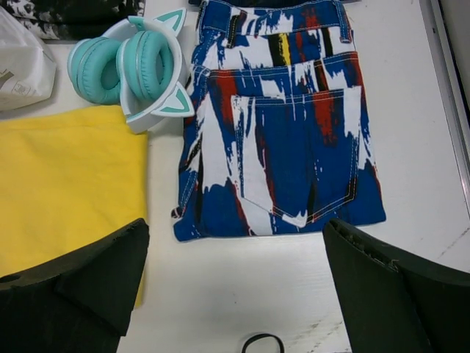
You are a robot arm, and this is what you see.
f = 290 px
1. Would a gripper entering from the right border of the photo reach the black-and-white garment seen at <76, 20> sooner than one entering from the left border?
no
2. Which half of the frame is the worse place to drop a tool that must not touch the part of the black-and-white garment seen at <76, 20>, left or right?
left
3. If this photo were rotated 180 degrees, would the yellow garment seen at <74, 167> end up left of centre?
no
